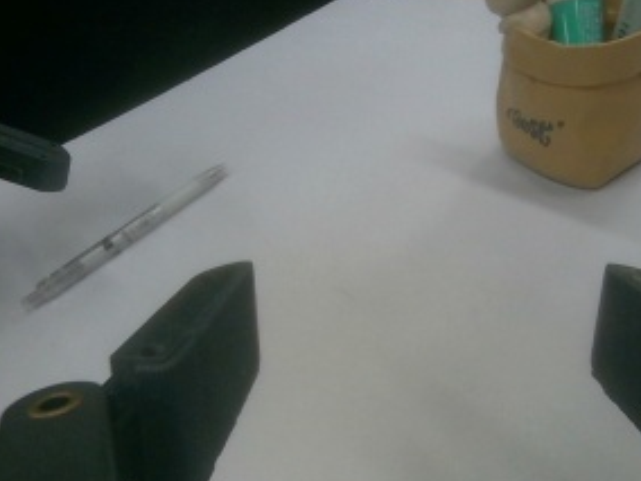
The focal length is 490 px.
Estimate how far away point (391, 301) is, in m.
0.23
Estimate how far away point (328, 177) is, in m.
0.32
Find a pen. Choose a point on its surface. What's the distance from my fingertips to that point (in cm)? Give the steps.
Where the fingertips would meet: pixel (419, 295), depth ≈ 11.2 cm
Pen: pixel (120, 238), depth ≈ 30.9 cm
Forward = object depth - fingertip depth = 30.9 - 11.2 = 19.7 cm
Right of the fingertips ≈ -17.3 cm
Down from the fingertips ≈ -2.2 cm
Straight-line distance = sqrt(forward^2 + right^2 + down^2) = sqrt(19.7^2 + (-17.3)^2 + (-2.2)^2) = 26.3 cm
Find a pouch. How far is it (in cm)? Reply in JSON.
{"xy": [585, 111], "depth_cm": 22.1}
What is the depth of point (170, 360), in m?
0.07
